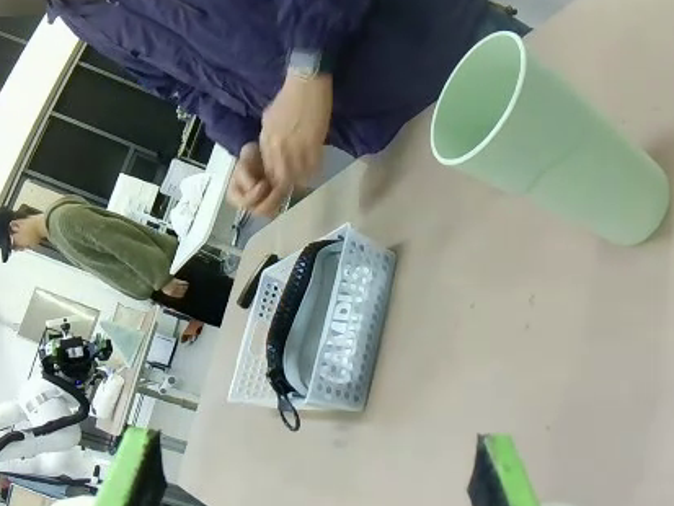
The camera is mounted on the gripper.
<question>distance between pixel (656, 426) and the grey pouch near (312, 314)?</question>
<answer>~41.1 cm</answer>
<question>distance between pixel (17, 142) and pixel (588, 449)?</question>
<answer>~634.5 cm</answer>
<question>distance between pixel (353, 168) and pixel (573, 291)?</question>
<answer>~55.8 cm</answer>
<question>distance between pixel (629, 332) and pixel (492, 219)?</question>
<answer>~21.4 cm</answer>
<question>Tell me the distance between the camera and pixel (629, 332).</question>
<answer>~36.2 cm</answer>
<question>What distance separates the grey pouch near (312, 314) from the camera?</question>
<answer>~65.8 cm</answer>
<question>For this image, determine the depth of pixel (588, 449).</question>
<answer>~35.5 cm</answer>
